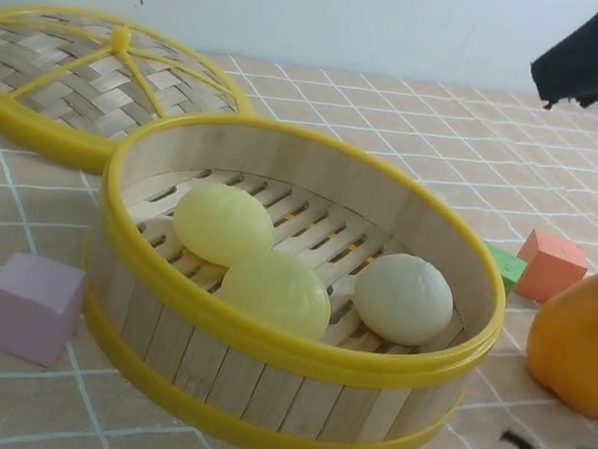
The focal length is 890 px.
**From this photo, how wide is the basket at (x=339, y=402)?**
The real-world width of the basket at (x=339, y=402) is close to 7.6 inches.

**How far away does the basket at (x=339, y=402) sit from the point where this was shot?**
The basket at (x=339, y=402) is at a depth of 15.4 inches.

